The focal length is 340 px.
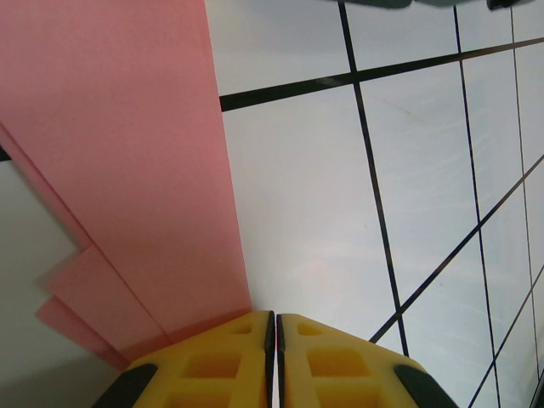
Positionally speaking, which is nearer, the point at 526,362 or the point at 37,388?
the point at 37,388

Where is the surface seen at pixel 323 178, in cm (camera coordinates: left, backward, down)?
(-1.8, -11.3, -0.9)

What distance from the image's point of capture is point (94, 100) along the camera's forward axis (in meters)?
0.068

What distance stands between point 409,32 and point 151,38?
0.120 meters

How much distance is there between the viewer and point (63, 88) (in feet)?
0.210

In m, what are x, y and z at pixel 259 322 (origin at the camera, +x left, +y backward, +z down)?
(0.003, -0.083, 0.029)

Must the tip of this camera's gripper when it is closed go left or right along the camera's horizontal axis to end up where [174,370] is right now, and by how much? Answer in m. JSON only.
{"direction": "left", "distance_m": 0.019}

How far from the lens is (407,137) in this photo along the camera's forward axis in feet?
0.484

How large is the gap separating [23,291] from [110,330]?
0.73 inches

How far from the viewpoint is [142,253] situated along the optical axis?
2.95 inches

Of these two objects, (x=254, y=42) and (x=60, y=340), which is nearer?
(x=60, y=340)

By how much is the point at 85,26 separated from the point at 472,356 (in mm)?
247

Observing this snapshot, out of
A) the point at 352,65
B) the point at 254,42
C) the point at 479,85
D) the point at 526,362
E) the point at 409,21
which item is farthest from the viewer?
the point at 526,362

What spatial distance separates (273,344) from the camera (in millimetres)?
81

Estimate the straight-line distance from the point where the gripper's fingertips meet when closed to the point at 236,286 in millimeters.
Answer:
16

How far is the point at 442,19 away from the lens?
0.167 metres

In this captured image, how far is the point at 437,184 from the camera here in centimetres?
16.8

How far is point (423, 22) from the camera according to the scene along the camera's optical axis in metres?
0.155

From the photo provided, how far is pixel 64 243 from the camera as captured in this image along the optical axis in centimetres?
6.5

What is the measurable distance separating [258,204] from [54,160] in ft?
0.165

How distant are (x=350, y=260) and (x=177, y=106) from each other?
0.081m

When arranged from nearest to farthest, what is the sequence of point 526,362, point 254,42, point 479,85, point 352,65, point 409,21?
point 254,42 → point 352,65 → point 409,21 → point 479,85 → point 526,362

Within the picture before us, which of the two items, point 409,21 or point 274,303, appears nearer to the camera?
point 274,303

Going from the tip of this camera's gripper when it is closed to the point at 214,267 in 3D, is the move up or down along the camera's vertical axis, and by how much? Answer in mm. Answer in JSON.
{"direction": "up", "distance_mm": 18}

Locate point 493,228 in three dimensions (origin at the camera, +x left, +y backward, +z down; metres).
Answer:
(-0.149, -0.223, 0.015)

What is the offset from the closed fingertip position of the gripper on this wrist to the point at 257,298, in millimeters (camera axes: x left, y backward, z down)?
(5, -3, -8)

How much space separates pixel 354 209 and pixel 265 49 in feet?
0.207
